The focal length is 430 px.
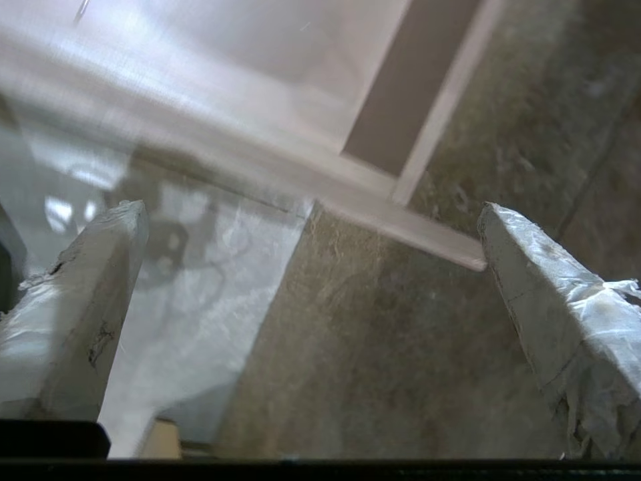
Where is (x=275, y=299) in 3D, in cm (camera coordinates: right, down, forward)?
(-8.3, 10.5, 76.1)

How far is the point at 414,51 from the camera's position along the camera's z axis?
0.40 m

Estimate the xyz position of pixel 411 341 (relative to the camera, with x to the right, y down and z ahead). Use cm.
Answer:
(9.6, 10.9, 47.7)

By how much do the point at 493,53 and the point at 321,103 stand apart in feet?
0.69

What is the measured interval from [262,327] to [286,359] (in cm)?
10.8

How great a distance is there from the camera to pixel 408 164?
366 mm

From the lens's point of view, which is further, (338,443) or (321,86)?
(338,443)

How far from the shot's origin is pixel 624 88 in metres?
0.36

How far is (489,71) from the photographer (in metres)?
0.50

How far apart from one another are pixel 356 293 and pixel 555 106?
12.13 inches

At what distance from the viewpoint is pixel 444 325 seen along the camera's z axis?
446mm

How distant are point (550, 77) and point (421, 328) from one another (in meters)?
0.27

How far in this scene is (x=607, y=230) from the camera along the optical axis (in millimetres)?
340

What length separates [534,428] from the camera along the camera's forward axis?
343 mm

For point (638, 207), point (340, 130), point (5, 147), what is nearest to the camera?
point (638, 207)

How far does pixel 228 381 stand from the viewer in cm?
79.1

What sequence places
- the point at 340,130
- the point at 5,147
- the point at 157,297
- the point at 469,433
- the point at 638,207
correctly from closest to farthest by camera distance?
the point at 638,207 → the point at 469,433 → the point at 340,130 → the point at 5,147 → the point at 157,297

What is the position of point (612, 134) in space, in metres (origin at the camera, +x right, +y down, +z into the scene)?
(0.229, -0.083, 0.360)

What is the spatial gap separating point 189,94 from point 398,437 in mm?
400

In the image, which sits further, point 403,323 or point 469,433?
point 403,323

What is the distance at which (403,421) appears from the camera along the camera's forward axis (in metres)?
0.45

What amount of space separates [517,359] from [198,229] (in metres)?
0.49
